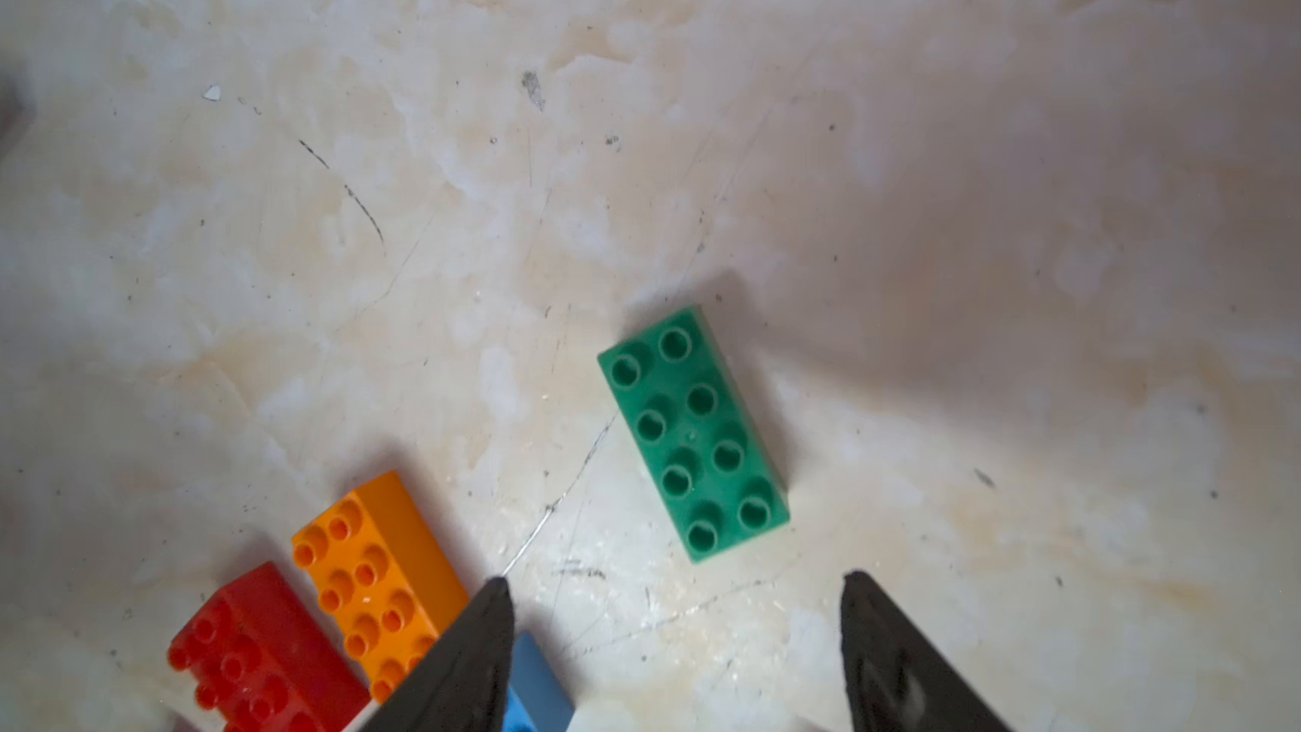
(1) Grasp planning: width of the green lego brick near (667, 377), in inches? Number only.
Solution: 1.3
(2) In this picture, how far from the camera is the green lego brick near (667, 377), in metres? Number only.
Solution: 0.151
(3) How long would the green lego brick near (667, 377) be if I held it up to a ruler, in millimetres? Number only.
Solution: 64
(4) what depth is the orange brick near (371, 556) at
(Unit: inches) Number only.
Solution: 6.5
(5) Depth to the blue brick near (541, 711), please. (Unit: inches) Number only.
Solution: 6.6
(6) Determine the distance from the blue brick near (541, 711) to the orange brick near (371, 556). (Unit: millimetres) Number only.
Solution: 73
